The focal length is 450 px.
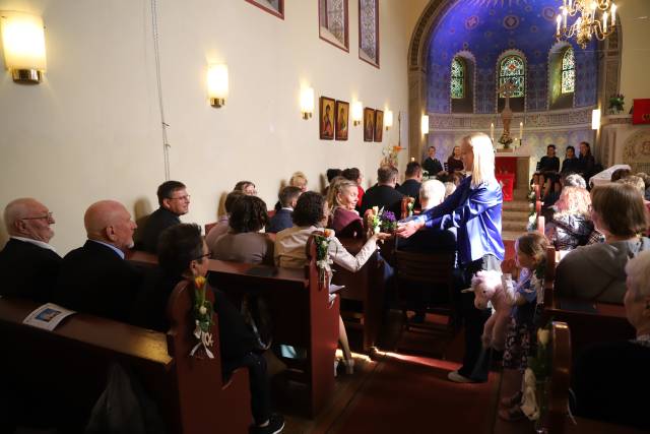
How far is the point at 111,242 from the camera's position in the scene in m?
2.67

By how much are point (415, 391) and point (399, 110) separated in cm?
1033

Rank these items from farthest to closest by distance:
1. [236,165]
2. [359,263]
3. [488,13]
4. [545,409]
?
[488,13] > [236,165] > [359,263] > [545,409]

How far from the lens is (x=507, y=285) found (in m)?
2.96

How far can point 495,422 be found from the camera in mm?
3020

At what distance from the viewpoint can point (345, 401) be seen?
129 inches

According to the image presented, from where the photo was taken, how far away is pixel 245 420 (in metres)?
2.40

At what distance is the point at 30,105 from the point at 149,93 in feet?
3.93

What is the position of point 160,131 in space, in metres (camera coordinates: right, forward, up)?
(-1.62, 4.46, 0.84)

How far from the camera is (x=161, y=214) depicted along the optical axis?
3.98m

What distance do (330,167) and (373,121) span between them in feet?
8.94

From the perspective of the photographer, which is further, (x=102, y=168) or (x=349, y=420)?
(x=102, y=168)

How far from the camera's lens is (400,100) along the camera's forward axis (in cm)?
1274

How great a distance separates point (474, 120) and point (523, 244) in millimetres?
13809

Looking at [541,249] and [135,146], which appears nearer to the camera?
[541,249]

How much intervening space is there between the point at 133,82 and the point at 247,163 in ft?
6.59

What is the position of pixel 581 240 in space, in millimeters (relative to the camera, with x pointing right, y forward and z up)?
(2284, 4031, -208)

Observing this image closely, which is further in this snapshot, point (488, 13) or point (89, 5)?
point (488, 13)

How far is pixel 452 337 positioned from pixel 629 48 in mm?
10698

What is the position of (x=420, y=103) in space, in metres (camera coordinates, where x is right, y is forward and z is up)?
(2.86, 13.48, 3.39)

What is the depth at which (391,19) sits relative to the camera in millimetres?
11555

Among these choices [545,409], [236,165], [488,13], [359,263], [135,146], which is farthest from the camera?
[488,13]

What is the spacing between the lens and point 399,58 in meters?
12.5
